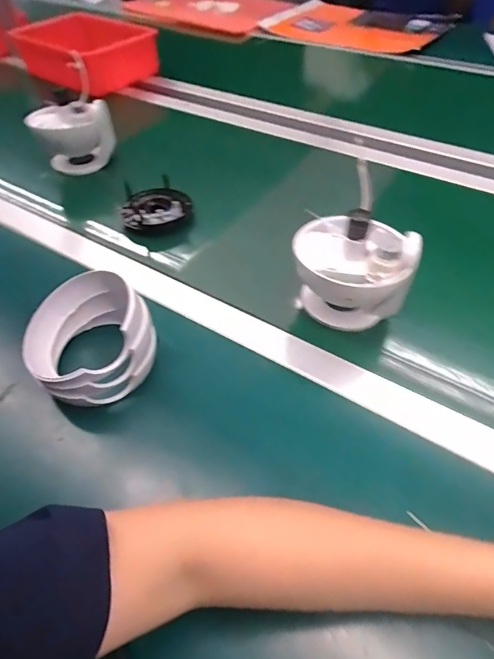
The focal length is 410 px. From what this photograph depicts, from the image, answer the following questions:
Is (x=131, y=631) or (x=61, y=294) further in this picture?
(x=61, y=294)

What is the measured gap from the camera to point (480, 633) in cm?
28.4

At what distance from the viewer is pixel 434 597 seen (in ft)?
0.78

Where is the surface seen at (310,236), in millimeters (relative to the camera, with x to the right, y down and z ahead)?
(68, -100, 445)

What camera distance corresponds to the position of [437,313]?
0.82 m

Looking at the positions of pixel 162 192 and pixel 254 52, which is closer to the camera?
pixel 162 192

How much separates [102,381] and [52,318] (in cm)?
10.2

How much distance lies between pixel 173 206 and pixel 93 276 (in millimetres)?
202

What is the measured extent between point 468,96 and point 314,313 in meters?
0.80

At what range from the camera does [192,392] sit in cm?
41.4

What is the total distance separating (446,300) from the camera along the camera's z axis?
80.8 cm

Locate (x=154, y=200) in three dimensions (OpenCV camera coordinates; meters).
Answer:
(-0.134, -0.188, 0.602)

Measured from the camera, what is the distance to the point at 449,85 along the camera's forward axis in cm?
95.2

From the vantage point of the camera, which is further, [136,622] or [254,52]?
[254,52]

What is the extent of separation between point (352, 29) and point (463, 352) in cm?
110.6

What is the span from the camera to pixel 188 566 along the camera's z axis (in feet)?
0.72

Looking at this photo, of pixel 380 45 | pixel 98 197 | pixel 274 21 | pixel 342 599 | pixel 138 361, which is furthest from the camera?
pixel 380 45

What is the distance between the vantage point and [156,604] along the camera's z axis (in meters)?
0.21

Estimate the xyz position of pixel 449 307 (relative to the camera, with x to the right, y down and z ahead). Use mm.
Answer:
(395, -44, 810)

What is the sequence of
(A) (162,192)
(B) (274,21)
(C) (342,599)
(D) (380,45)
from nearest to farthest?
(C) (342,599), (A) (162,192), (B) (274,21), (D) (380,45)

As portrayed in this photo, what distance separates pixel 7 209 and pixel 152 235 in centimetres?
35.8

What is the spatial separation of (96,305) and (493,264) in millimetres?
689

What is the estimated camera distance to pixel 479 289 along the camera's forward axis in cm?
77.6
